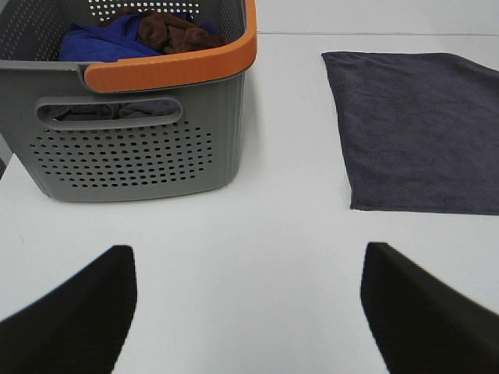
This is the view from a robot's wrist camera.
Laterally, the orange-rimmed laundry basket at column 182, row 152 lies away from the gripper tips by 6.2 cm left.
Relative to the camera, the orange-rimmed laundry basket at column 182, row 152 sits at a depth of 38.8 cm.
